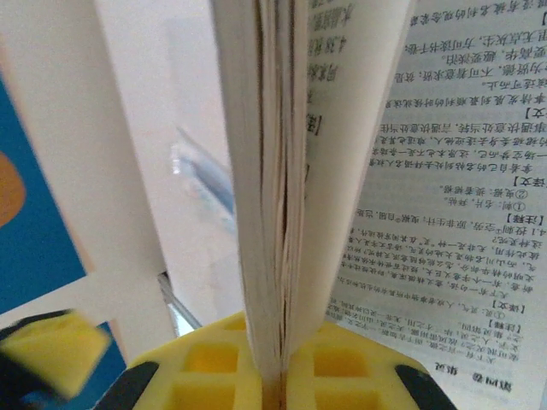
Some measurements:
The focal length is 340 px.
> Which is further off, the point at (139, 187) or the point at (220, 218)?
The more distant is the point at (139, 187).
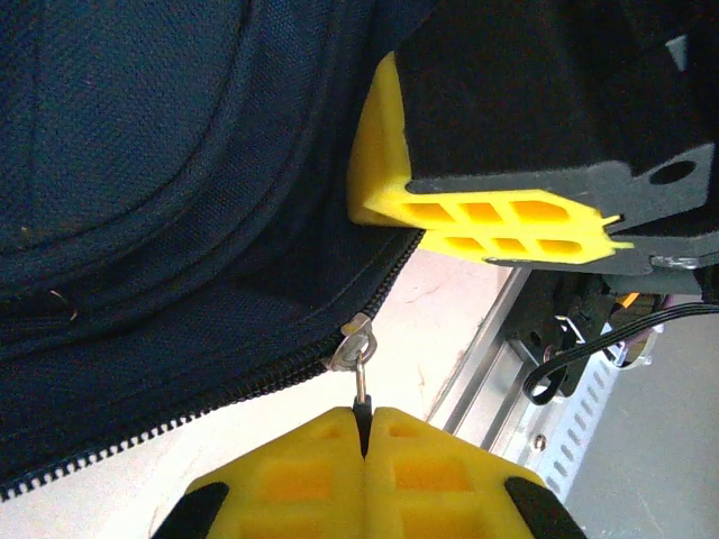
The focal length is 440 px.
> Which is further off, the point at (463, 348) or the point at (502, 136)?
The more distant is the point at (463, 348).
